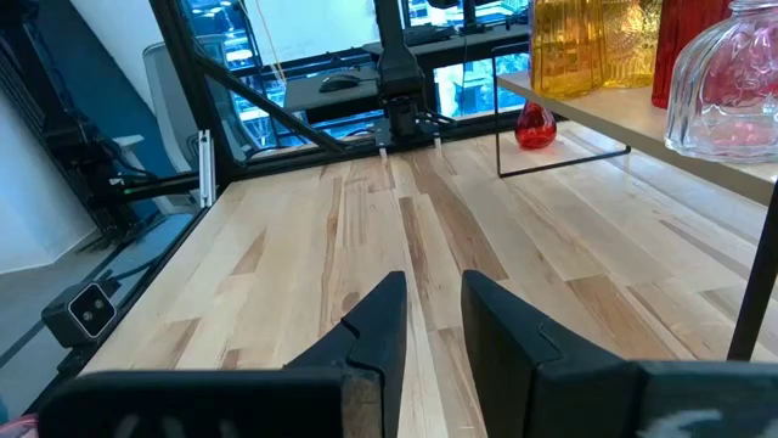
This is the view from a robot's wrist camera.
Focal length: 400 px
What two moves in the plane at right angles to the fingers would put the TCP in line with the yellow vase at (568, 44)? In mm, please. right by 139, up by 79
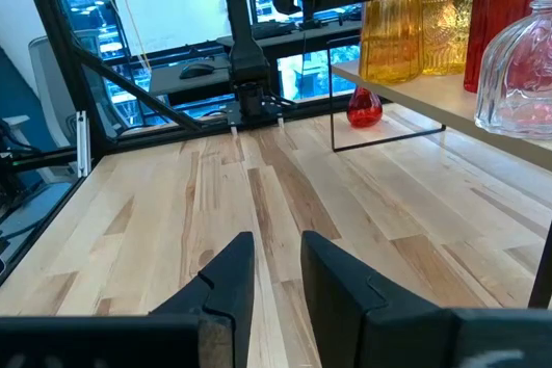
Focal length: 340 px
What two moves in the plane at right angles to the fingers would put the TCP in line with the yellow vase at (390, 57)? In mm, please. right by 140, up by 60
